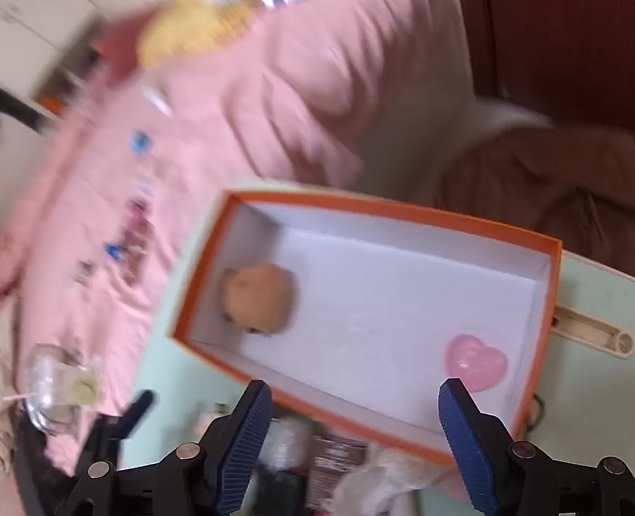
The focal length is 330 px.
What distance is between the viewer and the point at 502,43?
617mm

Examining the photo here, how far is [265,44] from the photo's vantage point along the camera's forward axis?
18.15 inches

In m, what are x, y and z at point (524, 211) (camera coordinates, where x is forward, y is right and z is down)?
(0.450, 0.330, -0.086)

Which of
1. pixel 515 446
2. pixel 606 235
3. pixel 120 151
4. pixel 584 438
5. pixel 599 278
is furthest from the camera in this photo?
pixel 120 151

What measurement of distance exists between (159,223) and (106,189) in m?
0.313

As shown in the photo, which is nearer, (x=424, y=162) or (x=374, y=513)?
(x=374, y=513)

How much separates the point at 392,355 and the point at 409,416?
4.0 centimetres

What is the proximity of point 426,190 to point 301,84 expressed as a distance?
49.2 centimetres

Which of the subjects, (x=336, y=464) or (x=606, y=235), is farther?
(x=606, y=235)

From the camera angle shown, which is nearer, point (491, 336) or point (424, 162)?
point (491, 336)

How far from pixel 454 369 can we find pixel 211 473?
0.496 ft

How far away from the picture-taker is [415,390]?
0.177m

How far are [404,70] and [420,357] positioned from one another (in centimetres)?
57.2

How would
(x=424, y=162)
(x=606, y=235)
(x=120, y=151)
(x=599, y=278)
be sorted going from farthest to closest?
(x=424, y=162) > (x=120, y=151) > (x=606, y=235) > (x=599, y=278)

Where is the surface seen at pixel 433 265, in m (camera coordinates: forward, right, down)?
(0.197, 0.072, 0.004)

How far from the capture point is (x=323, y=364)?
0.685 feet

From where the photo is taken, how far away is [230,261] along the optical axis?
0.794 feet

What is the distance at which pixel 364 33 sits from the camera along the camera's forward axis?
0.437 m

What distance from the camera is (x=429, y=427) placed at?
166 mm

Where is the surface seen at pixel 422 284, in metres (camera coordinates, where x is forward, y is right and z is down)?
(0.197, 0.065, 0.016)

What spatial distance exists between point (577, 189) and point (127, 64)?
1.436 metres

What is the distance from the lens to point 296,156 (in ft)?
1.439

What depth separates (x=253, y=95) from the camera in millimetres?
427
